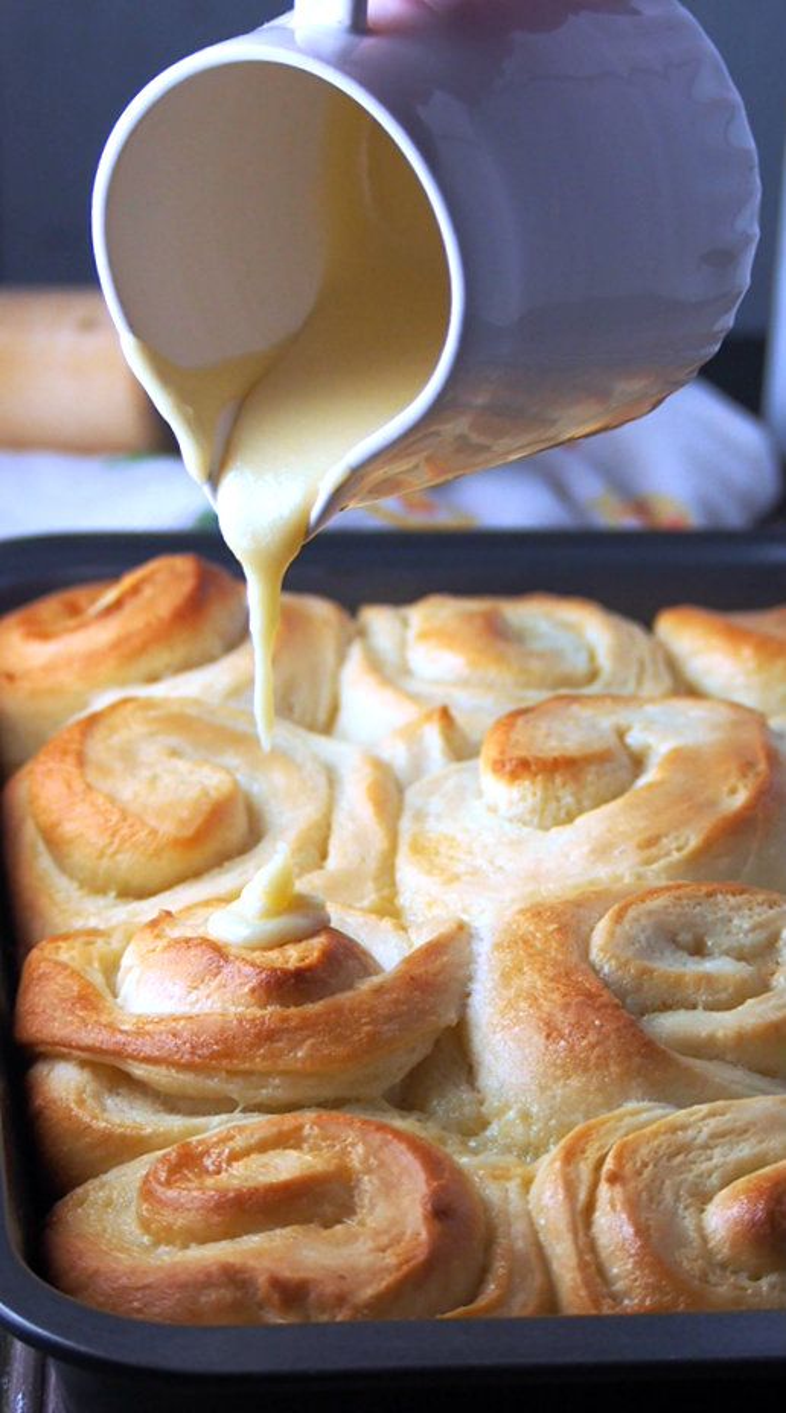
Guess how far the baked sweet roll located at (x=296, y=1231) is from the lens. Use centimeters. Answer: about 57.8 cm
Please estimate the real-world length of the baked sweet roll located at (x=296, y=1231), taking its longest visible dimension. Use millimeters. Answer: about 90 mm
